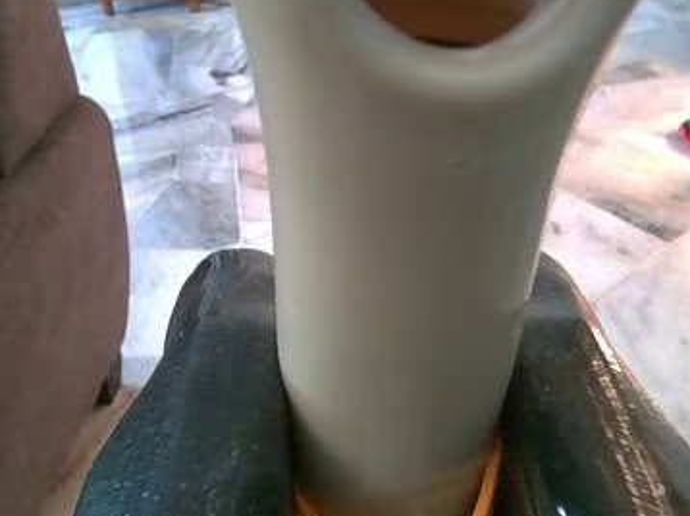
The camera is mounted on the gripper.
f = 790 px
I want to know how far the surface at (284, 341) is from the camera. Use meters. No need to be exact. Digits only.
0.06

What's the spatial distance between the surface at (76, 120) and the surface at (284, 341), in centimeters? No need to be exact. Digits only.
89

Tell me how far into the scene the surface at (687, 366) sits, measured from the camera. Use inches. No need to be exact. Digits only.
45

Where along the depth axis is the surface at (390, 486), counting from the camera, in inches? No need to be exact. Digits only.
3

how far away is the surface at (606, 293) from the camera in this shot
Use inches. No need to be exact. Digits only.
51

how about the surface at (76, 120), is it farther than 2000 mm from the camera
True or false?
False

